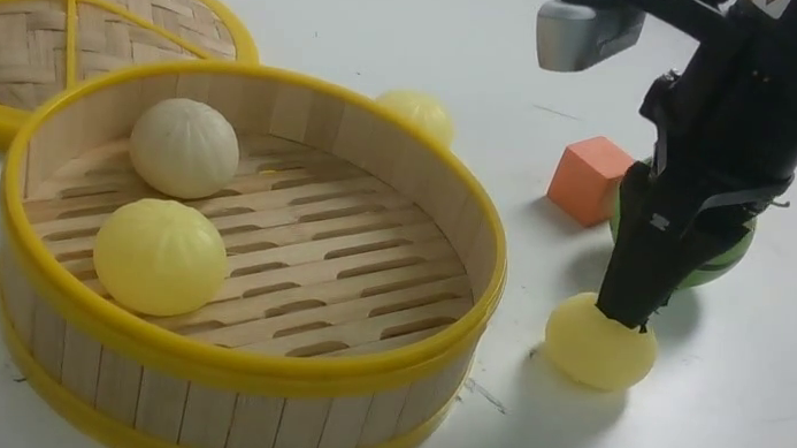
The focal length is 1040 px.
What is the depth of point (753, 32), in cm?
39.0
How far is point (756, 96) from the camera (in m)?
0.396
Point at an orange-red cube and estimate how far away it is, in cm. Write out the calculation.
Position in the image: (589, 181)
Edge pixels: (571, 217), (606, 139)
Apparent span = √((606 - 571)² + (217 - 139)²) = 85 px
Real span ≈ 5.2 cm
Depth = focal length × real span / apparent span = 1040 × 5.2 / 85 = 63.6 cm
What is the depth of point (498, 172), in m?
0.678
